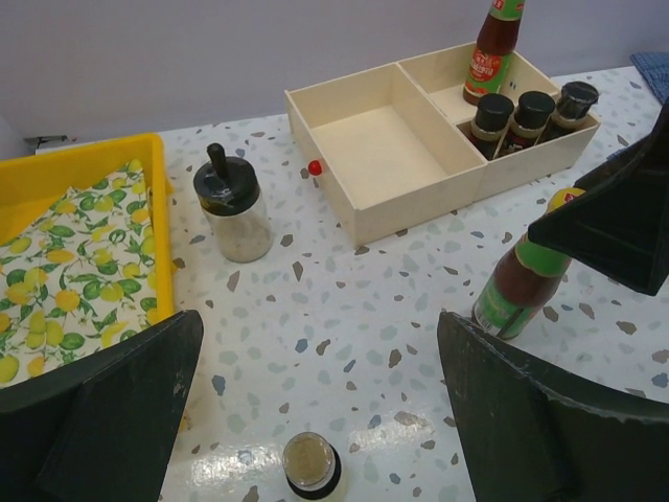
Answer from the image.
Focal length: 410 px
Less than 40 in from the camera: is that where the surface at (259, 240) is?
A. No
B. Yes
B
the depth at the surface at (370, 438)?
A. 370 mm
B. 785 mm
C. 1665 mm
A
